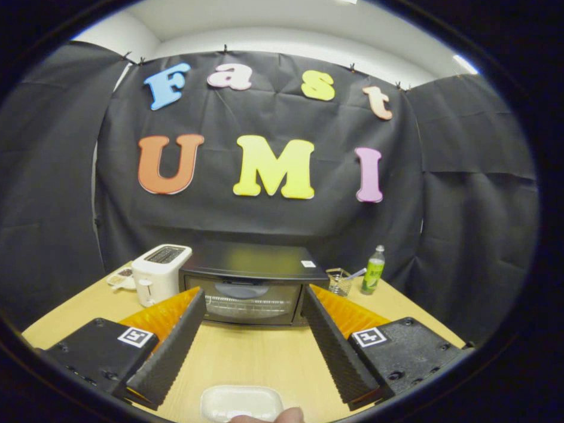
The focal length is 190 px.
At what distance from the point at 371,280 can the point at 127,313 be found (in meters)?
0.788

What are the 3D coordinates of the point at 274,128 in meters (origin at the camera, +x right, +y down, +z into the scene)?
(-0.025, -0.433, 0.799)

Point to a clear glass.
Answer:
[340,282]

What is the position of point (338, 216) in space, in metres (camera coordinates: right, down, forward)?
(0.255, 0.026, 0.835)

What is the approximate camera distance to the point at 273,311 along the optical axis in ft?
1.319

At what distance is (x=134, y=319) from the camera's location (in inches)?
2.64

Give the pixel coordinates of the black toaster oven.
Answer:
(251, 283)

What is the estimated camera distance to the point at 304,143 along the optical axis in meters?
0.824

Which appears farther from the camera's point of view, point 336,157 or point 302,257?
point 336,157

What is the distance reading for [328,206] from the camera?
2.714ft

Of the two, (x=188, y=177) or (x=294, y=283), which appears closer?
(x=294, y=283)

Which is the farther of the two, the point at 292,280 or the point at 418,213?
the point at 418,213

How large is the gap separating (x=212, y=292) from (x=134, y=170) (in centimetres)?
72.4

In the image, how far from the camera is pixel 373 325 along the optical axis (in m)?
0.079

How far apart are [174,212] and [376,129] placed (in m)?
1.104

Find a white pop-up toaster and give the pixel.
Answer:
(160, 273)

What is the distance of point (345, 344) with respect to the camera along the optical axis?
66 mm

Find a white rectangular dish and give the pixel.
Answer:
(241, 402)

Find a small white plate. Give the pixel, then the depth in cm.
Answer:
(122, 278), 44.5 cm

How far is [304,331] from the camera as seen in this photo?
404mm

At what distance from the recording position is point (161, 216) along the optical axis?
701 millimetres

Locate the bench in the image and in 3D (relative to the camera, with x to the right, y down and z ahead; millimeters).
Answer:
[251, 355], at (-51, 357, 295)

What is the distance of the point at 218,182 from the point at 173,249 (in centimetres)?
36.4
